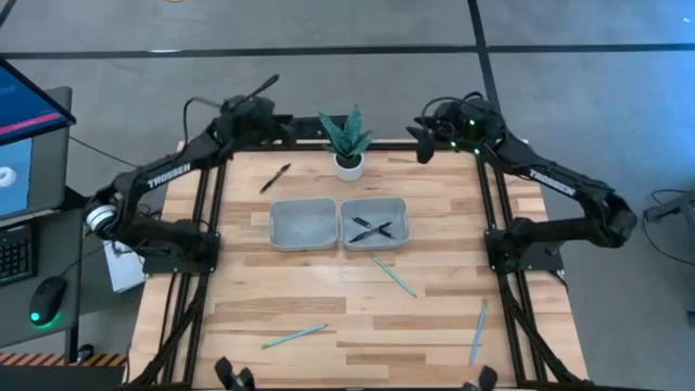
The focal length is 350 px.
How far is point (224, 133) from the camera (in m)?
0.774
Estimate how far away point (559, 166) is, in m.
0.703
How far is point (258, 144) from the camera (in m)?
0.854
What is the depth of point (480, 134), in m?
0.753
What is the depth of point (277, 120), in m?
0.922
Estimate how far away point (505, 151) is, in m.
0.739
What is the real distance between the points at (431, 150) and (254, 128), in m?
0.426
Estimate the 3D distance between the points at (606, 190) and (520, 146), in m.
0.178
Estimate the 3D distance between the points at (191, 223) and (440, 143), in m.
0.685
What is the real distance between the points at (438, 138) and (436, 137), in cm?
0.7
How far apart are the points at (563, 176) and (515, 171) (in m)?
0.090
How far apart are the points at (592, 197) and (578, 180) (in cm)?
4.2
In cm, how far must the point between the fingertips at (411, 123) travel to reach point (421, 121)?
2.9
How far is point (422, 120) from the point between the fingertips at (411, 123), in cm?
3.2
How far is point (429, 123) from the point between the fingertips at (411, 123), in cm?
4.7
